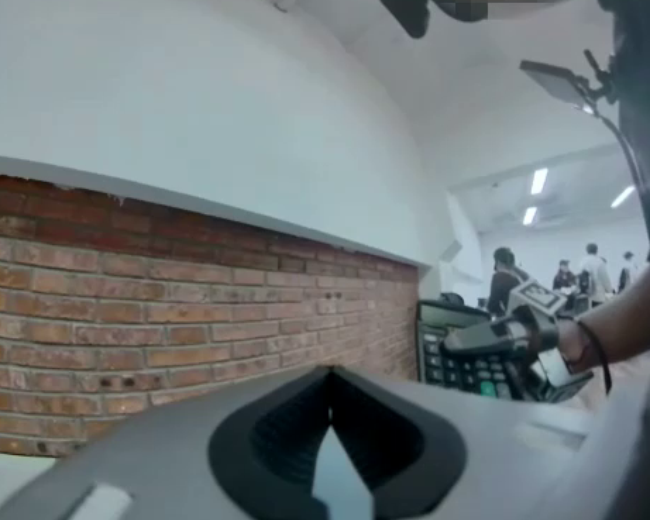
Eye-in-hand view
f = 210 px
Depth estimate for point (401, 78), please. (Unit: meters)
1.55 m
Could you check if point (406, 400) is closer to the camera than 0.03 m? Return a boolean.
false
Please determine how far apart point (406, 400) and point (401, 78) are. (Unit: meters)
2.36 m
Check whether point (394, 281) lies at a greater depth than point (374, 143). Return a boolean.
true
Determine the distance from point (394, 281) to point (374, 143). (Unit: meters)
0.89 m
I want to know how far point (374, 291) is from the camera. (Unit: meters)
1.18 m
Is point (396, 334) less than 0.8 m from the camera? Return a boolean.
false
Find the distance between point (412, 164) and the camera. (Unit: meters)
1.70 m
